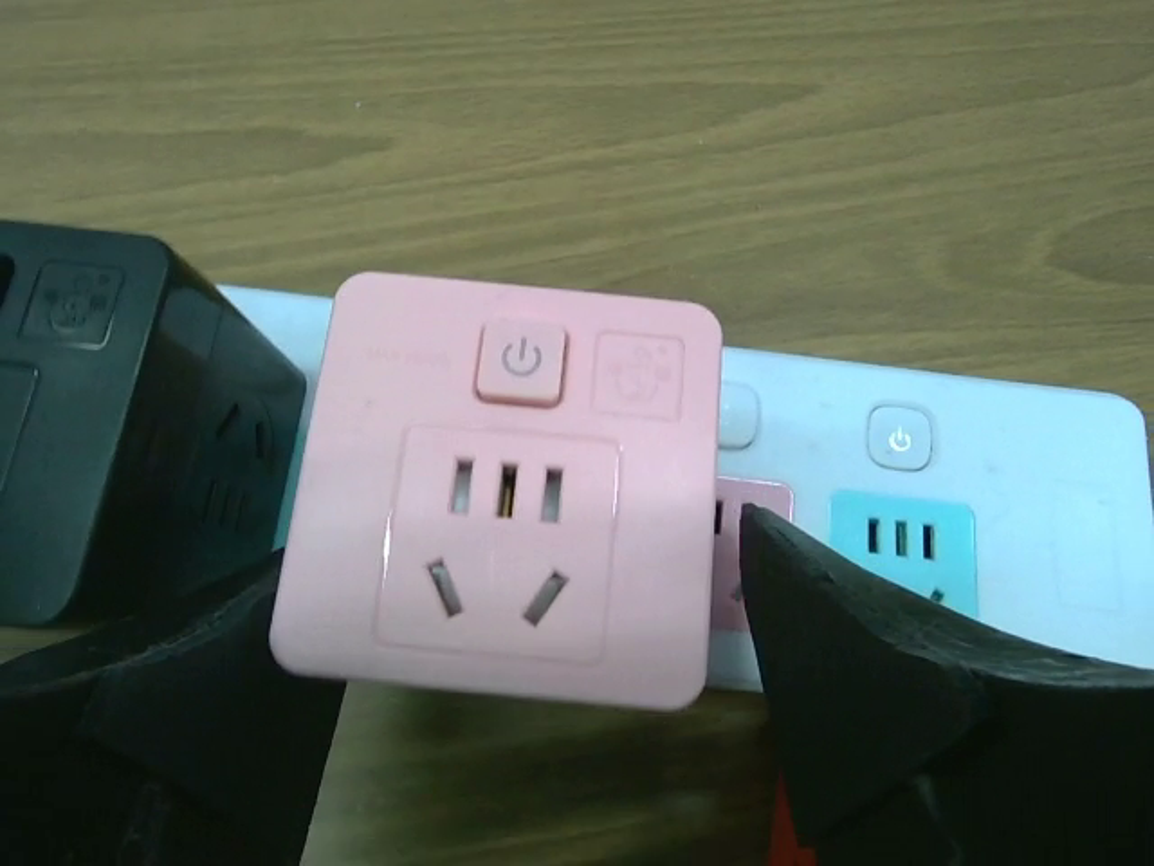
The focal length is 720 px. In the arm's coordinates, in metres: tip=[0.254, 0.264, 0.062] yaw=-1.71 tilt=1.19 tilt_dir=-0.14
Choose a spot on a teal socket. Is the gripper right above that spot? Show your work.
Teal socket: pixel (902, 542)
Spot straight below the gripper: (555, 529)
Error right in the picture ≈ 0.079 m
Error up in the picture ≈ -0.001 m
Picture right, in the arm's axes = (cos(yaw), sin(yaw)) = (cos(-1.71), sin(-1.71)) = (-0.139, -0.990)
Picture up, in the arm's axes = (-sin(yaw), cos(yaw)) = (0.990, -0.139)
Move = error right × picture right + error up × picture up = 0.079 × (-0.139, -0.990) + (-0.001) × (0.990, -0.139) = (-0.012, -0.078) m
Goal = tip + move = (0.254, 0.264) + (-0.012, -0.078) = (0.242, 0.186) m
Distance to move = √((-0.012)² + (-0.078)²) = 0.079 m
Lined up (within 0.02 m)? 0.079 ≥ 0.02, so no
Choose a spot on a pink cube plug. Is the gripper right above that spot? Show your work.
Pink cube plug: pixel (505, 488)
Spot straight below the gripper: (555, 529)
Error right in the picture ≈ -0.006 m
Error up in the picture ≈ -0.003 m
Picture right, in the arm's axes = (cos(yaw), sin(yaw)) = (cos(-1.71), sin(-1.71)) = (-0.139, -0.990)
Picture up, in the arm's axes = (-sin(yaw), cos(yaw)) = (0.990, -0.139)
Move = error right × picture right + error up × picture up = -0.006 × (-0.139, -0.990) + (-0.003) × (0.990, -0.139) = (-0.002, 0.006) m
Goal = tip + move = (0.254, 0.264) + (-0.002, 0.006) = (0.252, 0.270) m
Distance to move = √((-0.002)² + 0.006²) = 0.006 m
Lined up (within 0.02 m)? 0.006 < 0.02, so yes
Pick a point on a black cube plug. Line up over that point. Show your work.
Black cube plug: pixel (109, 451)
Spot straight below the gripper: (555, 529)
Error right in the picture ≈ -0.063 m
Error up in the picture ≈ 0.002 m
Picture right, in the arm's axes = (cos(yaw), sin(yaw)) = (cos(-1.71), sin(-1.71)) = (-0.139, -0.990)
Picture up, in the arm's axes = (-sin(yaw), cos(yaw)) = (0.990, -0.139)
Move = error right × picture right + error up × picture up = -0.063 × (-0.139, -0.990) + 0.002 × (0.990, -0.139) = (0.011, 0.062) m
Goal = tip + move = (0.254, 0.264) + (0.011, 0.062) = (0.265, 0.326) m
Distance to move = √(0.011² + 0.062²) = 0.063 m
Already lined up (within 0.02 m)? 0.063 ≥ 0.02, so no
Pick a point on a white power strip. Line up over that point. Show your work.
White power strip: pixel (1046, 488)
Spot straight below the gripper: (555, 529)
Error right in the picture ≈ 0.115 m
Error up in the picture ≈ 0.011 m
Picture right, in the arm's axes = (cos(yaw), sin(yaw)) = (cos(-1.71), sin(-1.71)) = (-0.139, -0.990)
Picture up, in the arm's axes = (-sin(yaw), cos(yaw)) = (0.990, -0.139)
Move = error right × picture right + error up × picture up = 0.115 × (-0.139, -0.990) + 0.011 × (0.990, -0.139) = (-0.005, -0.115) m
Goal = tip + move = (0.254, 0.264) + (-0.005, -0.115) = (0.249, 0.149) m
Distance to move = √((-0.005)² + (-0.115)²) = 0.115 m
Already lined up (within 0.02 m)? 0.115 ≥ 0.02, so no
